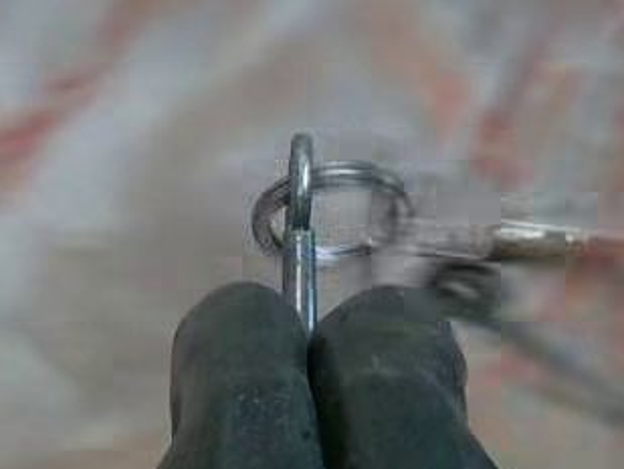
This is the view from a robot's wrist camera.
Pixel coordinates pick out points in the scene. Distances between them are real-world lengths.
Euclidean distance the spot at 513,47 to the spot at 404,459:
32.7 cm
Euclidean distance the spot at 168,271 to the spot at 451,467:
20.7 cm
Euclidean distance the spot at 5,47 to the spot at 570,186:
31.3 cm
depth offset the spot at 570,186 relative to the spot at 390,9:
13.5 cm
depth of the spot at 168,271:
26.2 cm
